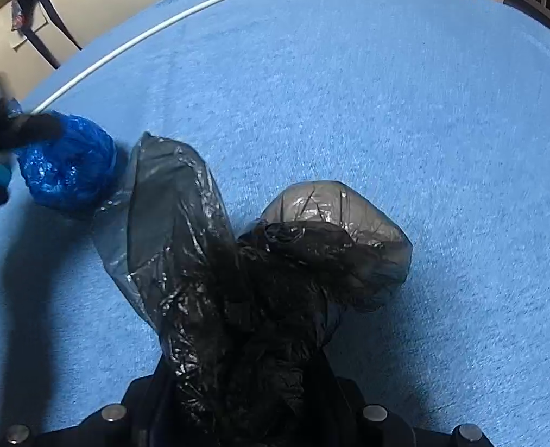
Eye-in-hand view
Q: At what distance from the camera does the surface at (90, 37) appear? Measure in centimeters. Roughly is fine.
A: 53 centimeters.
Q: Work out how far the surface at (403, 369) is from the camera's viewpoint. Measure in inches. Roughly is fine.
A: 5 inches.
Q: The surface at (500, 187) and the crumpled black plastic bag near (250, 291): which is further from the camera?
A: The surface at (500, 187).
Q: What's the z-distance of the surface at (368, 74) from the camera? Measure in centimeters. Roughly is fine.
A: 22 centimeters.
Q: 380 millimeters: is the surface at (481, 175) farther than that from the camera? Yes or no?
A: No.
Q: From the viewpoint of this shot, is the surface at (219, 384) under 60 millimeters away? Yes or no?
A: No.
